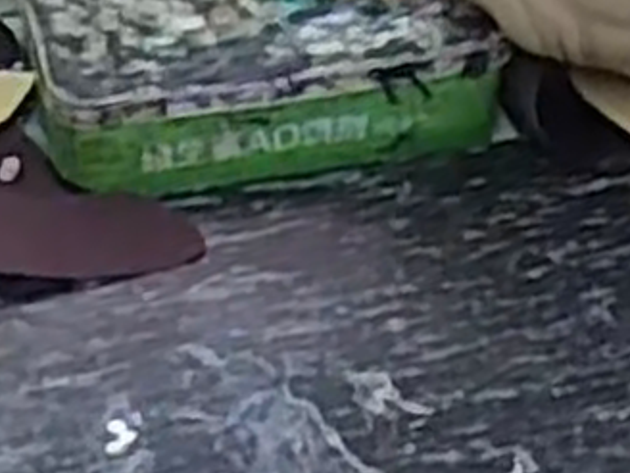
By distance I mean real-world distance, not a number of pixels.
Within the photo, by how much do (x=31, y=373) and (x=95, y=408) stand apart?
0.067 feet

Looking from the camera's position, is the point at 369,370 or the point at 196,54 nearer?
the point at 369,370

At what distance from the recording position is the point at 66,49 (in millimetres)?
448

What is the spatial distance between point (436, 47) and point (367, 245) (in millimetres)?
68

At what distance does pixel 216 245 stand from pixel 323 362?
0.05 metres

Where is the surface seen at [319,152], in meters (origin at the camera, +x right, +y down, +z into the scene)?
(0.001, -0.026, 0.473)

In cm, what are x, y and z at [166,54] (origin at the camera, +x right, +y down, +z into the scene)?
(-4.5, -5.5, 45.2)

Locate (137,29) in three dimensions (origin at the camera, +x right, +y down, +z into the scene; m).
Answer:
(-0.054, -0.063, 0.458)

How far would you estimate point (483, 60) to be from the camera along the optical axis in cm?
46.6

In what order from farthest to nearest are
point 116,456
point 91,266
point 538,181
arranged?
1. point 538,181
2. point 91,266
3. point 116,456

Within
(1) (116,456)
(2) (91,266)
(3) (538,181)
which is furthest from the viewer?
(3) (538,181)

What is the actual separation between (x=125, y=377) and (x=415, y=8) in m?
0.15

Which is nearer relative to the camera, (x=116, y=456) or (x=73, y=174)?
(x=116, y=456)

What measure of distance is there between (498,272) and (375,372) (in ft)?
0.18

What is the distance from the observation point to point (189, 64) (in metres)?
0.45

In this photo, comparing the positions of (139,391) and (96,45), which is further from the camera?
(96,45)

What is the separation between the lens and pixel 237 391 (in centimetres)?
39.8

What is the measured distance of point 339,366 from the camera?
0.41 m

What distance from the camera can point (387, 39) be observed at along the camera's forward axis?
46.2 centimetres

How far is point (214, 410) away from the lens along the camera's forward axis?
394mm

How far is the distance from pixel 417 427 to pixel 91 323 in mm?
92

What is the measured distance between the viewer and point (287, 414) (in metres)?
0.40

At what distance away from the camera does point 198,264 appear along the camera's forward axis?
0.43 metres
